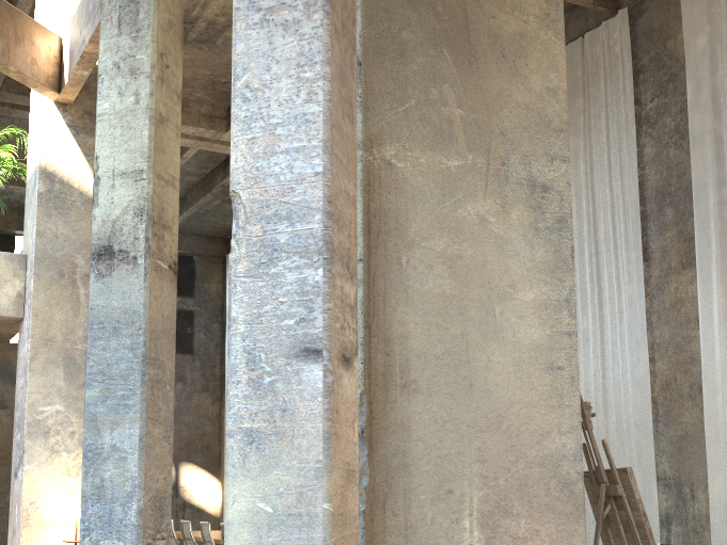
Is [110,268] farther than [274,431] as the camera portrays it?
Yes

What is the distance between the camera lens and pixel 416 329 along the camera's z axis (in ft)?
12.4

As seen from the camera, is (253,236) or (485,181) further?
(485,181)

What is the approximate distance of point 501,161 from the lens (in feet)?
13.7

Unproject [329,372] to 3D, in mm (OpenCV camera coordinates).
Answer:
(-98, 288, 2680)

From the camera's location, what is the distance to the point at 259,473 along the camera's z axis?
265 centimetres

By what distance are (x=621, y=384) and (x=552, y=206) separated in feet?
33.3

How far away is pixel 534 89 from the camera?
4.35 metres

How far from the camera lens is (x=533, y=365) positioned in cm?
403

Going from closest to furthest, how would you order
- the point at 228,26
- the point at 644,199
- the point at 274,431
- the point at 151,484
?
the point at 274,431 < the point at 151,484 < the point at 644,199 < the point at 228,26

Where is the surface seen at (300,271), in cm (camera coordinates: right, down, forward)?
(-19, 0, 276)

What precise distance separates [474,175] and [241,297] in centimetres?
161

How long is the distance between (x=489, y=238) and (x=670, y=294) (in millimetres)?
10143

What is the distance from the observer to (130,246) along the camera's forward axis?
444cm

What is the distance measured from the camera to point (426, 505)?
3626 millimetres

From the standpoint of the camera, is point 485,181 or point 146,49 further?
point 146,49

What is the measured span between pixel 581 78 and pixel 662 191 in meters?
2.62

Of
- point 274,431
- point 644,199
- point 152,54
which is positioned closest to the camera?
point 274,431

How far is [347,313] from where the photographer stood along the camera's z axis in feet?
9.48

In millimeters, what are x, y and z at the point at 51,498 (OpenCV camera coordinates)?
(-3218, 2331, 9364)

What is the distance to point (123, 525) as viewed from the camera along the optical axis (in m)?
4.13

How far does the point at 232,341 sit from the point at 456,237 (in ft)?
4.83

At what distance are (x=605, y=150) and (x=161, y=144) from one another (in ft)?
36.5
